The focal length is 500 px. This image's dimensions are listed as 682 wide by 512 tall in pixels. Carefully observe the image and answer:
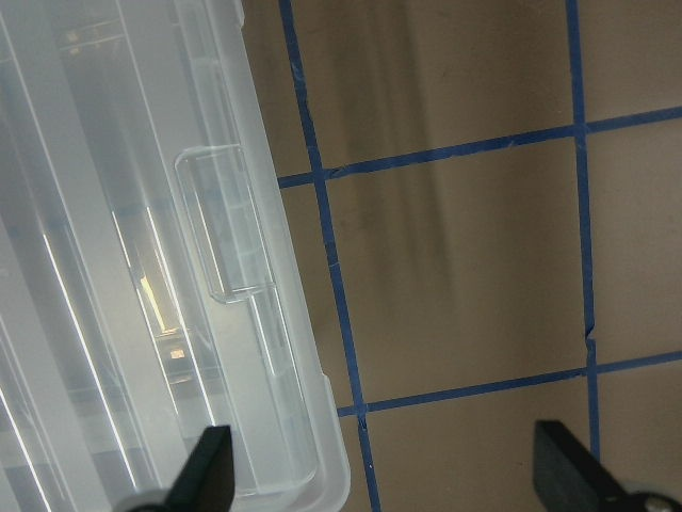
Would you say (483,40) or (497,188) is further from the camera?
(497,188)

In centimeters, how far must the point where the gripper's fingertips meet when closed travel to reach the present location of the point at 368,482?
41.6

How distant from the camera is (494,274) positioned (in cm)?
47.6

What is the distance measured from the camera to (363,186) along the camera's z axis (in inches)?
17.79

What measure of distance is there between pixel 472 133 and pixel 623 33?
152mm

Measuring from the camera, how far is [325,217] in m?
0.458

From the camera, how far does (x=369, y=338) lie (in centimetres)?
49.0

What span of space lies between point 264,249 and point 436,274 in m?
0.229

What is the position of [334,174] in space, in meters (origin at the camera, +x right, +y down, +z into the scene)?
(-0.008, -0.074, 0.449)

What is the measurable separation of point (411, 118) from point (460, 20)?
89 millimetres

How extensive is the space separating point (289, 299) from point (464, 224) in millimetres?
235

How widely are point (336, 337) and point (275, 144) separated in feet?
0.634

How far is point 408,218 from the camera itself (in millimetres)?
460

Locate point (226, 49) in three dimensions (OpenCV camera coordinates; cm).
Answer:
(-5.8, -10.3, 24.8)

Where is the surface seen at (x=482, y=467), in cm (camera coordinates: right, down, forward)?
(14.9, 22.7, 53.0)

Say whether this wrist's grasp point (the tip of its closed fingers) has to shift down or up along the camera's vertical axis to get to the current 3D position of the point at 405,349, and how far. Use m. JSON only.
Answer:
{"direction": "down", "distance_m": 0.035}

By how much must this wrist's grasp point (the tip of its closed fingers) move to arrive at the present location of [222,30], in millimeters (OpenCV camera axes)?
(-71, -169, 84)

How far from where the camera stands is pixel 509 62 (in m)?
0.428

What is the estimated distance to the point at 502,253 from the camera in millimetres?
471

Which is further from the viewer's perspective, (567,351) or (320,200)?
(567,351)

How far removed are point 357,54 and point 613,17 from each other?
220 mm

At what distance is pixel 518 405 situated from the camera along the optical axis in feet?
1.680

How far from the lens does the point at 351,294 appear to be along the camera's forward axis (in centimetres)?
47.8

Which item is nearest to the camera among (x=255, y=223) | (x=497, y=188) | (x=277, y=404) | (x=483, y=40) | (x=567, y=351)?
(x=255, y=223)

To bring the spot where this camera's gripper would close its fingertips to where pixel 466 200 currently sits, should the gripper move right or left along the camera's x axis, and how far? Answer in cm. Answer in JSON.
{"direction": "right", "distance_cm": 10.2}

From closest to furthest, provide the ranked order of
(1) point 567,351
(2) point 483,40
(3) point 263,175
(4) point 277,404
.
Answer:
1. (3) point 263,175
2. (4) point 277,404
3. (2) point 483,40
4. (1) point 567,351

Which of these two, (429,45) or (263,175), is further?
(429,45)
